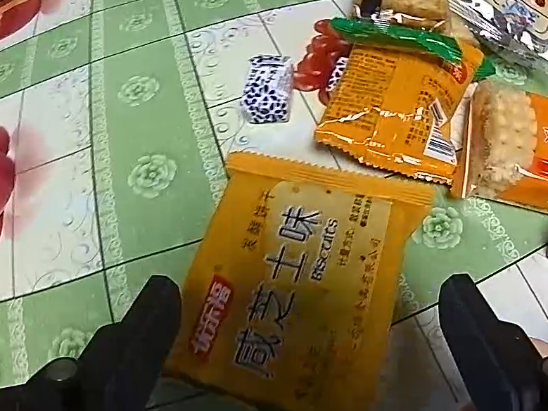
In the displayed image, does the orange snack packet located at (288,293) lie down or up relative to the orange cracker pack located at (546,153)? Format: JSON
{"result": "down"}
Is the orange snack packet less than 10 cm wide from edge to edge? Format: JSON
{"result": true}
Across the image, toward the orange snack packet, which way does the orange cracker pack need to go? Left or right? Format: JSON
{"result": "left"}
